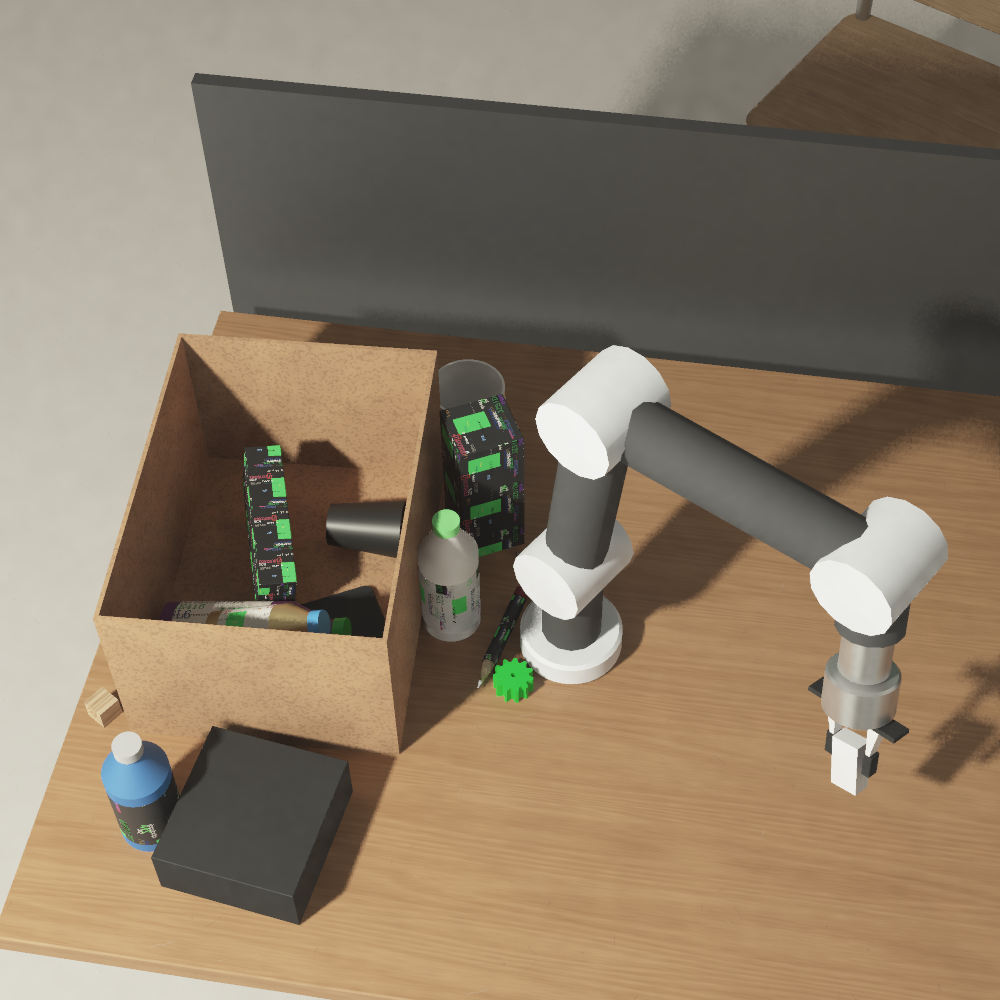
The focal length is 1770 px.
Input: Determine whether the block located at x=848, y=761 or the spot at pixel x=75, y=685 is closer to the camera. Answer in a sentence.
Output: That's the block located at x=848, y=761.
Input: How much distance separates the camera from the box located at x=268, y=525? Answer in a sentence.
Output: I'd estimate 6.5 feet.
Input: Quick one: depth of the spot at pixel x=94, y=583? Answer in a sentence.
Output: It's about 10.2 feet away.
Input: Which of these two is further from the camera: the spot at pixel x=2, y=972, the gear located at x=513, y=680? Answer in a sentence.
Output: The spot at pixel x=2, y=972 is the more distant one.
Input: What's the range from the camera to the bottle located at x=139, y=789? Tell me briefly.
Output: Around 5.8 feet.
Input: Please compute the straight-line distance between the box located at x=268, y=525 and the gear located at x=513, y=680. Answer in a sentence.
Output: The distance is about 1.1 feet.
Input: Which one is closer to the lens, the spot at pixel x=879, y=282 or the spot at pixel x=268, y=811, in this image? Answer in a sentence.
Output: The spot at pixel x=268, y=811 is in front.
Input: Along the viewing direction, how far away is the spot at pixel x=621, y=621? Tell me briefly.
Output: Roughly 6.6 feet.
